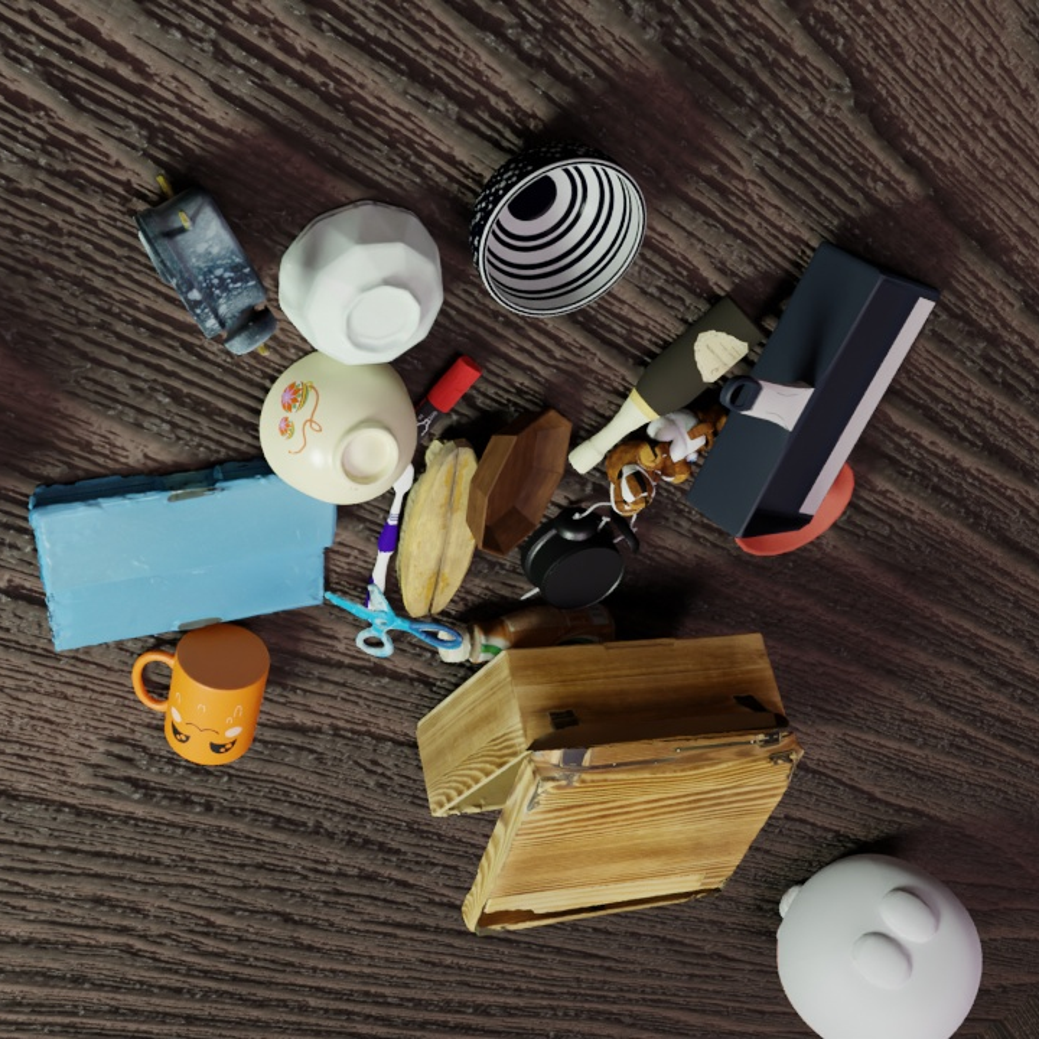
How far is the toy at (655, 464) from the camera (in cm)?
111.1
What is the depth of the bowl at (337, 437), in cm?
96.2
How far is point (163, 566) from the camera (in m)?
1.03
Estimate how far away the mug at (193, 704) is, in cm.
112.6
